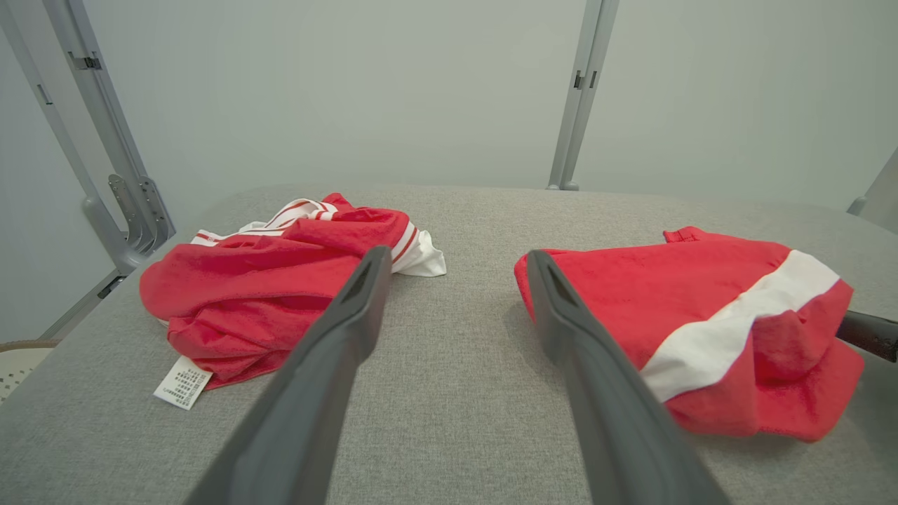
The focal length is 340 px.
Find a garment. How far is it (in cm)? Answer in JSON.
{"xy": [241, 288], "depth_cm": 22.1}
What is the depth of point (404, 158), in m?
0.753
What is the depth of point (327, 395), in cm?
6.3
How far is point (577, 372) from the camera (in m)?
0.070
